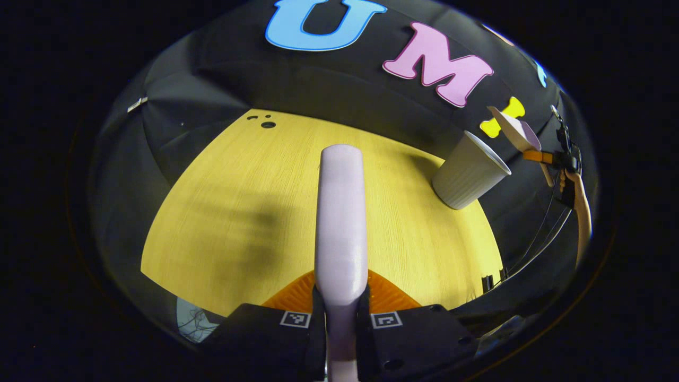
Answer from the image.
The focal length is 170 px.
Q: Which is nearest the camera out of the garbage bin seen at (469, 171) and the broom seen at (341, 212)?
A: broom
Q: Next: the surface at (371, 255) or the surface at (329, 68), which is closer to the camera?
A: surface at (371, 255)
Q: Let me know the depth of the surface at (475, 245). Report lengths in centimetres. Number only.
A: 40.5
Q: Depth to the surface at (228, 246), please. Report lengths in centimetres. Number only.
A: 24.5
Q: Estimate the camera's range to the surface at (471, 150). Report lengths in centimetres. Number only.
A: 37.3
Q: Which sits in front relative to the camera, the surface at (261, 114) or the surface at (263, 208)?
A: surface at (263, 208)
